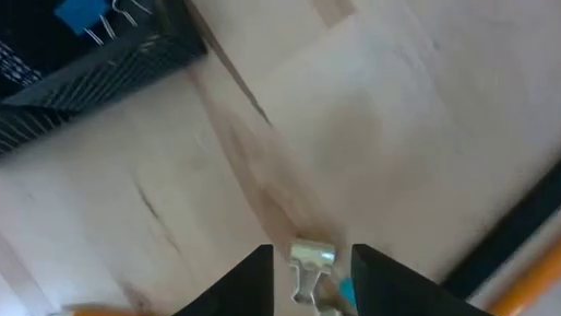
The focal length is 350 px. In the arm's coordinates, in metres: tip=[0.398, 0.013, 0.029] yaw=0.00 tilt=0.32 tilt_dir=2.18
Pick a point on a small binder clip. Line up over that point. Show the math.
Small binder clip: pixel (313, 284)
Spot straight below the gripper: (319, 245)
Offset right in the picture ≈ -0.002 m
Offset up in the picture ≈ -0.016 m
Picture right, in the arm's axes = (cos(yaw), sin(yaw)) = (cos(0.00), sin(0.00)) = (1.000, 0.000)
Picture up, in the arm's axes = (-sin(yaw), cos(yaw)) = (0.000, 1.000)
Move = offset right × picture right + offset up × picture up = -0.002 × (1.000, 0.000) + (-0.016) × (0.000, 1.000) = (-0.002, -0.016) m
Goal = tip + move = (0.398, 0.013) + (-0.002, -0.016) = (0.396, -0.003) m
Length of the move = √((-0.002)² + (-0.016)²) = 0.016 m
Lined up before moving (within 0.02 m)? 0.016 < 0.02, so yes
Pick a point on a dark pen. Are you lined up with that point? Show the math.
Dark pen: pixel (551, 200)
Spot straight below the gripper: (319, 245)
Offset right in the picture ≈ 0.076 m
Offset up in the picture ≈ 0.017 m
Picture right, in the arm's axes = (cos(yaw), sin(yaw)) = (cos(0.00), sin(0.00)) = (1.000, 0.000)
Picture up, in the arm's axes = (-sin(yaw), cos(yaw)) = (0.000, 1.000)
Move = offset right × picture right + offset up × picture up = 0.076 × (1.000, 0.000) + 0.017 × (0.000, 1.000) = (0.076, 0.017) m
Goal = tip + move = (0.398, 0.013) + (0.076, 0.017) = (0.474, 0.030) m
Length of the move = √(0.076² + 0.017²) = 0.078 m
Lined up (within 0.02 m)? 0.078 ≥ 0.02, so no
